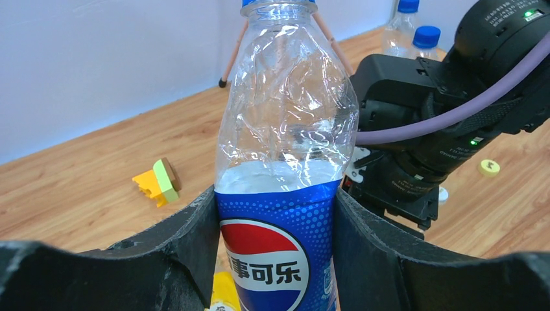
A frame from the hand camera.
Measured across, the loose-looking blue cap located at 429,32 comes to 29 millimeters.
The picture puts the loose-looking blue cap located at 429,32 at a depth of 349 millimeters.
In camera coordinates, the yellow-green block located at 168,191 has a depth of 472 millimeters.
